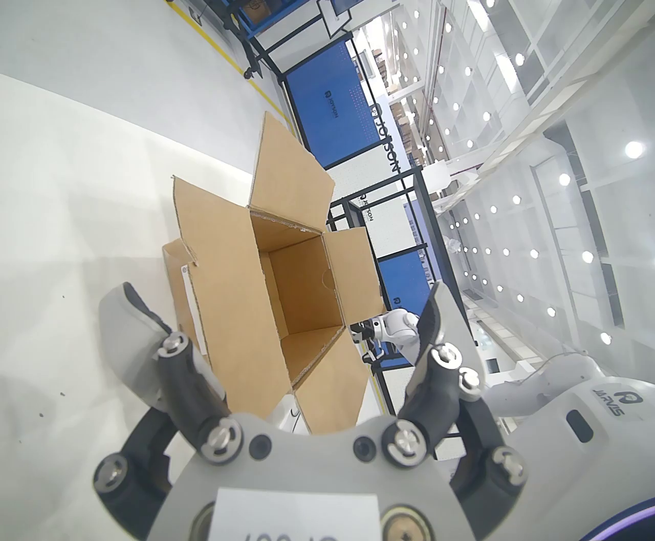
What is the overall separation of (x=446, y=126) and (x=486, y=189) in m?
1.779

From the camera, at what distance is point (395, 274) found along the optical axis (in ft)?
9.931

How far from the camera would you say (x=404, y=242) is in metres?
2.962

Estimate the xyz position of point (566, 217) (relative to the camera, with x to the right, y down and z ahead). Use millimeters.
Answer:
(4342, -971, 3903)

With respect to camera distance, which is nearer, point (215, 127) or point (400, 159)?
point (215, 127)

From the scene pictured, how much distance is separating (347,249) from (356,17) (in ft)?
12.620

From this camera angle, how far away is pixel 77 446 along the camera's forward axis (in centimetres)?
21.1

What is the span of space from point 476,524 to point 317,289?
52.9 centimetres

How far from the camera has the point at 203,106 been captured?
5.300 ft

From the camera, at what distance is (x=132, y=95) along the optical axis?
1.117 m

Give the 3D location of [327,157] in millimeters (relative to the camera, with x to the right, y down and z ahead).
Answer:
(186, -1529, 3174)

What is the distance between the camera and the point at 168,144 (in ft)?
1.389

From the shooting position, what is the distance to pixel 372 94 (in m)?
2.858

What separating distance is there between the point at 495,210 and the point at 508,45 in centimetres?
315.2

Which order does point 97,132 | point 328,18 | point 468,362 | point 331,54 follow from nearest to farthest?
point 468,362 → point 97,132 → point 328,18 → point 331,54

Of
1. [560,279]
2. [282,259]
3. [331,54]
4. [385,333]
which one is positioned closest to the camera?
[282,259]

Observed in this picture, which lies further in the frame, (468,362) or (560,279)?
(560,279)

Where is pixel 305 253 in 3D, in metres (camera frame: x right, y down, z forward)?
(-0.019, -0.051, 0.595)

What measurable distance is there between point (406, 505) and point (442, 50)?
6710 millimetres

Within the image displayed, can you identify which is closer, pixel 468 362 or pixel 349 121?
pixel 468 362

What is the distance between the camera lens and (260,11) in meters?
2.065

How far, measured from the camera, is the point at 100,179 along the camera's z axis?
304 mm
